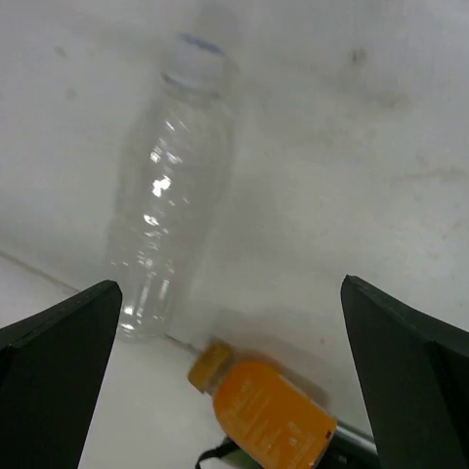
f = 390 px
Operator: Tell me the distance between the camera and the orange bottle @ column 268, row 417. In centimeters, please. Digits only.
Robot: 28.9
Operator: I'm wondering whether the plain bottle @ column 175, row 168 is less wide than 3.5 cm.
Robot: No.
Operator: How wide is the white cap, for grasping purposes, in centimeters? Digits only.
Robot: 3.8
